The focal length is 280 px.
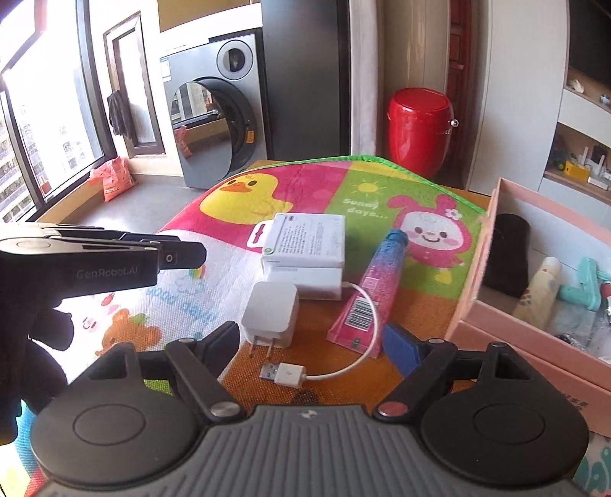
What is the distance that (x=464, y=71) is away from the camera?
117.3cm

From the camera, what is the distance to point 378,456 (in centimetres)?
4.2

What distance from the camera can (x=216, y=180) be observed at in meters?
1.379

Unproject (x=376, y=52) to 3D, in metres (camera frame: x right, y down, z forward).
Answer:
(0.240, -0.732, 0.801)

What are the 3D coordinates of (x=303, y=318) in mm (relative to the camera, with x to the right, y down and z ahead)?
(-4, 45, 214)

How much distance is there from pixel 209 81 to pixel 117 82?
0.944 metres

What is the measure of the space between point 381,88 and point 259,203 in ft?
3.020

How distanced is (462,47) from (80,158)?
2.630m

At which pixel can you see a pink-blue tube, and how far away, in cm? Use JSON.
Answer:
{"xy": [374, 290], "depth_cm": 21.3}

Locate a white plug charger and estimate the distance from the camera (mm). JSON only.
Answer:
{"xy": [271, 314], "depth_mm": 192}

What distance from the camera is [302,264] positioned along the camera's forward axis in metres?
0.230

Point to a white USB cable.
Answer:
[290, 375]

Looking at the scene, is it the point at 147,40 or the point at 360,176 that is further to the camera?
the point at 147,40

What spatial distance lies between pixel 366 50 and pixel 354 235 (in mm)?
892

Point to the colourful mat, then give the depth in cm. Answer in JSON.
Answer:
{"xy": [306, 191], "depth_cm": 35.5}

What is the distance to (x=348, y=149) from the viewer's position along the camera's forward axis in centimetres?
109.6

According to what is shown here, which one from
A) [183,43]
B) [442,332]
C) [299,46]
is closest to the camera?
[442,332]

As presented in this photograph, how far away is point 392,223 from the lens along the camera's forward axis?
0.300m

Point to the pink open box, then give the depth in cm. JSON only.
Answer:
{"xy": [535, 344], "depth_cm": 11.5}

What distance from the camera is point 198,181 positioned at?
1446 mm

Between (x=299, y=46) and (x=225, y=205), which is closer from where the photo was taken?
(x=225, y=205)

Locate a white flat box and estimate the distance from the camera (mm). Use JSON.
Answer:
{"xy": [306, 244], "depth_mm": 239}

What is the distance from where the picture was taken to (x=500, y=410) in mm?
48
